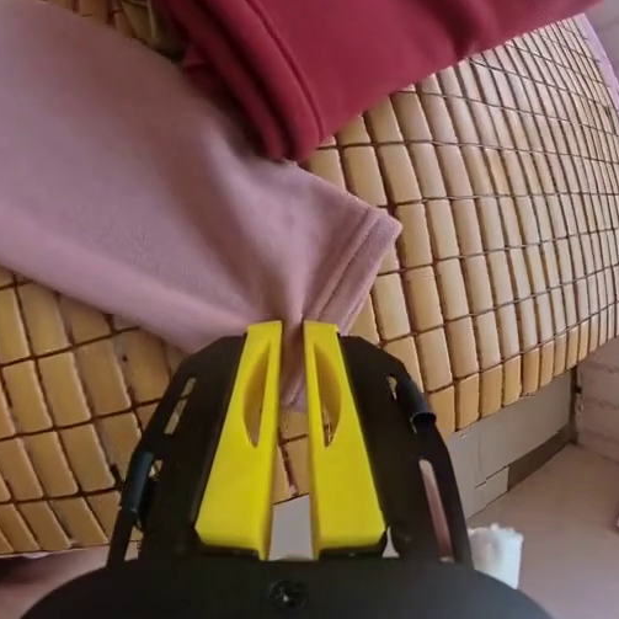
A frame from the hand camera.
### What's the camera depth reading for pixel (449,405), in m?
~0.243 m

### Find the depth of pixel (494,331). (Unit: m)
~0.259 m

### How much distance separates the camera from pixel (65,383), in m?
~0.158 m

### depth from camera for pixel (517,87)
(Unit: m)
~0.285 m

